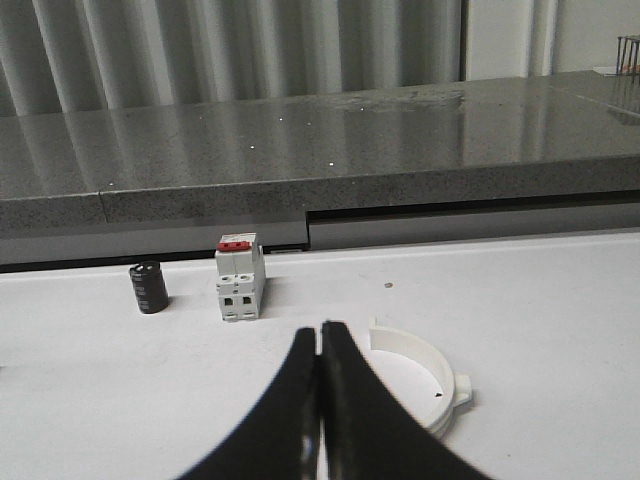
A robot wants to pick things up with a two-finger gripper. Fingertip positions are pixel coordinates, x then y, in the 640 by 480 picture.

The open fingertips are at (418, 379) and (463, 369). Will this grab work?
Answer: Yes

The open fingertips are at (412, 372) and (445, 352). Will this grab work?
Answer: Yes

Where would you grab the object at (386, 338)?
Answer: [[414, 371], [450, 361]]

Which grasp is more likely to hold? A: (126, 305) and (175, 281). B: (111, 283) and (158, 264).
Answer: A

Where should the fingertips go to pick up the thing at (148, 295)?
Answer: [[124, 300], [176, 286]]

